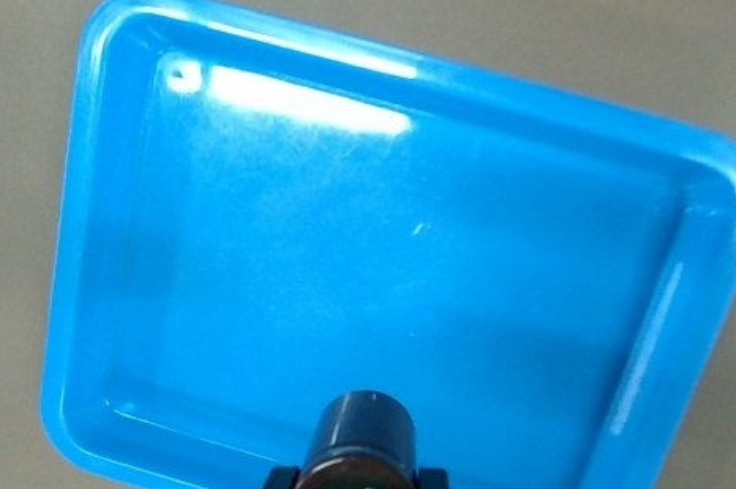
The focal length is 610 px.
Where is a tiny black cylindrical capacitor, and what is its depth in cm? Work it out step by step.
Pixel: (356, 480)
Endpoints: (297, 481), (416, 481)
Span in the image = 416 - 297 = 119 px
Real span: about 2.8 cm
Distance from the camera = focal length * real span / span in the image = 610 * 2.8 / 119 = 14.4 cm
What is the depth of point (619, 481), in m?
0.325
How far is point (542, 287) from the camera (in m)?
0.327
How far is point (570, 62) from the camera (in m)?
0.299
